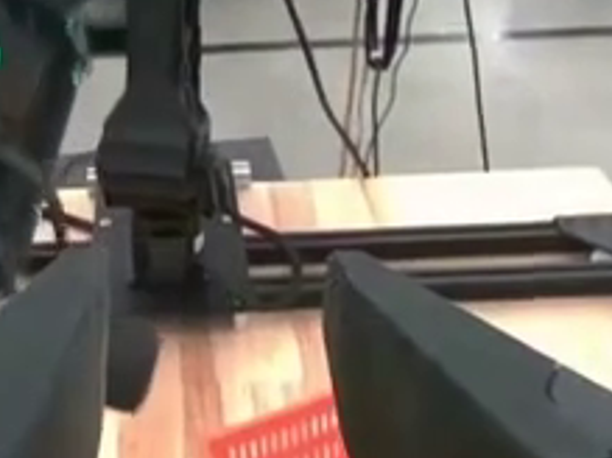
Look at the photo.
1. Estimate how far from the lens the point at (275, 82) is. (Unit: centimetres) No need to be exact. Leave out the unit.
288
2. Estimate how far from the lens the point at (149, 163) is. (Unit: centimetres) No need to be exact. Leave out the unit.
64
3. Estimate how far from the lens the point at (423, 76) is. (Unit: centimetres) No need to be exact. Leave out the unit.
301
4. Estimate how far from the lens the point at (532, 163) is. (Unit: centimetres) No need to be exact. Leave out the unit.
258
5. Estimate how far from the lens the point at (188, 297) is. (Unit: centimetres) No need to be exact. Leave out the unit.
72
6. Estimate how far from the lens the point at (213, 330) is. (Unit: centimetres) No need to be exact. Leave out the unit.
71
